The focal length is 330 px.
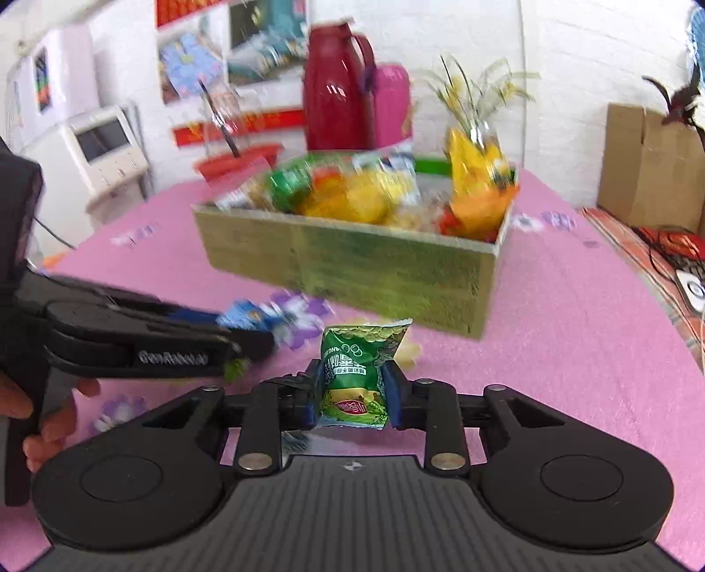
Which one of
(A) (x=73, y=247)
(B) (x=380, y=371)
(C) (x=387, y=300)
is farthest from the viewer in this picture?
(A) (x=73, y=247)

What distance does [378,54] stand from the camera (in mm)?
543

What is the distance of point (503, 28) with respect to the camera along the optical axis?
456 millimetres

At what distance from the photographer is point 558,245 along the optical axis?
0.992 ft

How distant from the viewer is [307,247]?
0.236m

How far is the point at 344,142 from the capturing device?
1.800ft

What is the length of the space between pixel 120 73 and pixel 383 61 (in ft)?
2.352

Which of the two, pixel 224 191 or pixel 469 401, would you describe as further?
pixel 224 191

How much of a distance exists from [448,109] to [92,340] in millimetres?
586

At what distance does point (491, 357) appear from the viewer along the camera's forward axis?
7.67 inches

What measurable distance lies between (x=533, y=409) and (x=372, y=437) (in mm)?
102

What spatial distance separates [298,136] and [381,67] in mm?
282

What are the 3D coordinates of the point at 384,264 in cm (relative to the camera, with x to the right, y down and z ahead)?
(1.9, -1.5, 21.1)

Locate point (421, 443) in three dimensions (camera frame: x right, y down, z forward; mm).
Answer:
(34, 79, 151)

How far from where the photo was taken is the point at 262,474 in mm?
52

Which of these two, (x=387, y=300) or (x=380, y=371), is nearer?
(x=380, y=371)

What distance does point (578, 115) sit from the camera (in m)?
0.520

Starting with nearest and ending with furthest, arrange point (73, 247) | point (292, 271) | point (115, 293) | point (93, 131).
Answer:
point (115, 293), point (292, 271), point (93, 131), point (73, 247)

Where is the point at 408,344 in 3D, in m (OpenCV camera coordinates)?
(0.035, 0.038, 0.214)

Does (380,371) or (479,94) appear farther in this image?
(479,94)

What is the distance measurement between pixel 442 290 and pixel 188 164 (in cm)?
79.4

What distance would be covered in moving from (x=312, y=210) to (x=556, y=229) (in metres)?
0.283

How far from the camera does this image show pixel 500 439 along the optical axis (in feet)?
0.221
